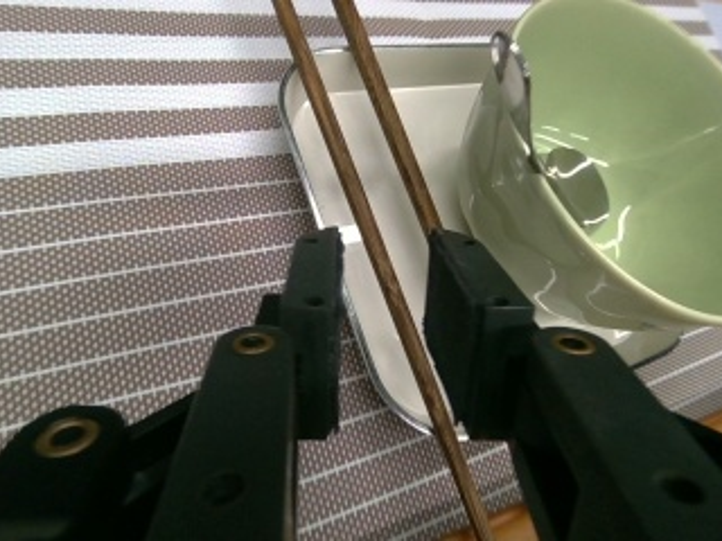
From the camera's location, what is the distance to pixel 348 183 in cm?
16.3

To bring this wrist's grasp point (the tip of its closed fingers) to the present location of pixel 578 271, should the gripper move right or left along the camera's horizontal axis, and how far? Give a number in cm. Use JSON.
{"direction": "right", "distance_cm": 5.2}

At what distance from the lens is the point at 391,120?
0.176m

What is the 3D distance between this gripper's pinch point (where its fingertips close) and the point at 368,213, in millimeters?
55

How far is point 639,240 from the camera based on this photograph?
0.688 ft

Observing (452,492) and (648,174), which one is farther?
(648,174)

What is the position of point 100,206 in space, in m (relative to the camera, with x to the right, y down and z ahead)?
(-0.082, -0.020, 0.152)

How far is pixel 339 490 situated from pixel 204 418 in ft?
0.334

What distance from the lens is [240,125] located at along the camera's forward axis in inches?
7.19

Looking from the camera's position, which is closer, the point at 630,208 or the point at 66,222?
the point at 66,222

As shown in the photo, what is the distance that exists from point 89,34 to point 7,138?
51mm

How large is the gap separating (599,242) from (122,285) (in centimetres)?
19.0

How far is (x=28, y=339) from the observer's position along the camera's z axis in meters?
0.132

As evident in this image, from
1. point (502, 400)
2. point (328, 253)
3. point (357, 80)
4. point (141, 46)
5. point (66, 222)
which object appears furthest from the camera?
point (357, 80)

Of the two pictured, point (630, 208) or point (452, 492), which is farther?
point (630, 208)

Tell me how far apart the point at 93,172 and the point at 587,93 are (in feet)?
0.616

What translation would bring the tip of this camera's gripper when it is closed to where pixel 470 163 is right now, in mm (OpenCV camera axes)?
(29, -38, 52)

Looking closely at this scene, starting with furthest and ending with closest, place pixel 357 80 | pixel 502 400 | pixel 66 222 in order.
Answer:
pixel 357 80 → pixel 66 222 → pixel 502 400

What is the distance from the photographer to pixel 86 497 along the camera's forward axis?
5.3cm

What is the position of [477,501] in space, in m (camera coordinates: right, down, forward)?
(0.035, 0.069, 0.147)

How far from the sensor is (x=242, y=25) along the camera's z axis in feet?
0.651

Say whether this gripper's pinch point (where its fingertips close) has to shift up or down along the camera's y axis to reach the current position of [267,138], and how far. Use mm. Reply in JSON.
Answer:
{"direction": "up", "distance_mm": 52}

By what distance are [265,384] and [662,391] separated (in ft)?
0.662

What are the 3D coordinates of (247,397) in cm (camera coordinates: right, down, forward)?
(-1.5, 1.7, 6.4)

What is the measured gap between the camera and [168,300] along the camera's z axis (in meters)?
0.150

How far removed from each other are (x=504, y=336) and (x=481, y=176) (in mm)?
93

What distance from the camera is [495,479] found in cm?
16.9
